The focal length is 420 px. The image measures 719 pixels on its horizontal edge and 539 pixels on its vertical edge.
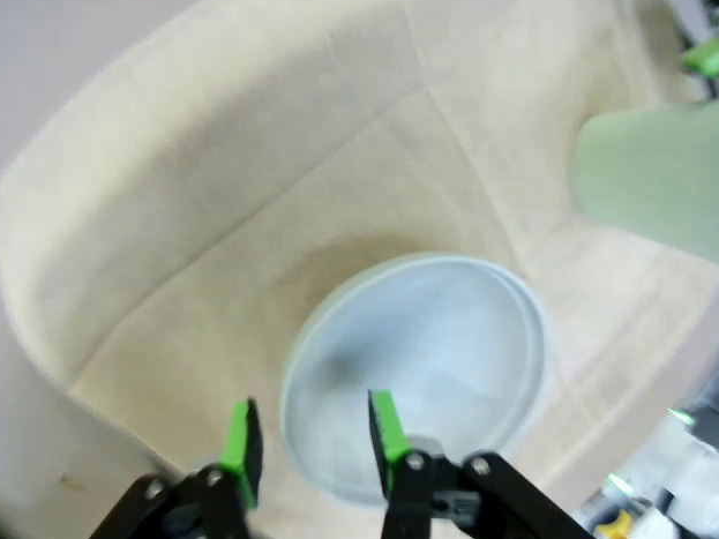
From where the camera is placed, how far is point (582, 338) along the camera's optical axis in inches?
9.49

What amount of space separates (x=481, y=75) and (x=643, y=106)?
0.14 meters

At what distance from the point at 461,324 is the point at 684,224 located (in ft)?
0.36

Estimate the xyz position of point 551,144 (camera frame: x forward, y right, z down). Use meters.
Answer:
(0.199, 0.101, -0.066)

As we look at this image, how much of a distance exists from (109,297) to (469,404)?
0.16m

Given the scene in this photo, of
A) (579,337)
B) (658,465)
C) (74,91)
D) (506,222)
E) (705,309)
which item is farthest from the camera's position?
(658,465)

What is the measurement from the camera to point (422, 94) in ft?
0.56

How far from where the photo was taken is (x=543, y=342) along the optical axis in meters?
0.16

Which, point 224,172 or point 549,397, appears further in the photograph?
point 549,397

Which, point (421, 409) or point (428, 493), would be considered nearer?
point (428, 493)

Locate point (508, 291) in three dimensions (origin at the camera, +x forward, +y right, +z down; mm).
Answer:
(155, 58, 8)

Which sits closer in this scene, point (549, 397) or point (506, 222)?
point (506, 222)

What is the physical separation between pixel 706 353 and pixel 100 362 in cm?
53.0

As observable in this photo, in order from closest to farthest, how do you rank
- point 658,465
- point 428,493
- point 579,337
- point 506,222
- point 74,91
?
point 428,493, point 74,91, point 506,222, point 579,337, point 658,465

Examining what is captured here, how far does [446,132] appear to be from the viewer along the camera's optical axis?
18.0cm

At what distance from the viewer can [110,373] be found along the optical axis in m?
0.14

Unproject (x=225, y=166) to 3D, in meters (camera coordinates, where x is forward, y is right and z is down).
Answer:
(0.151, -0.051, -0.039)

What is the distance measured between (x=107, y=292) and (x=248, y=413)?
2.90 inches

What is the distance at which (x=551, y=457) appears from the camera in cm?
25.1

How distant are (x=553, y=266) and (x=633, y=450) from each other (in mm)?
277

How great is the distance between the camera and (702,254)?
0.14 meters

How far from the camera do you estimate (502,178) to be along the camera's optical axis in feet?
0.64

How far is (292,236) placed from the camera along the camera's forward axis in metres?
0.17
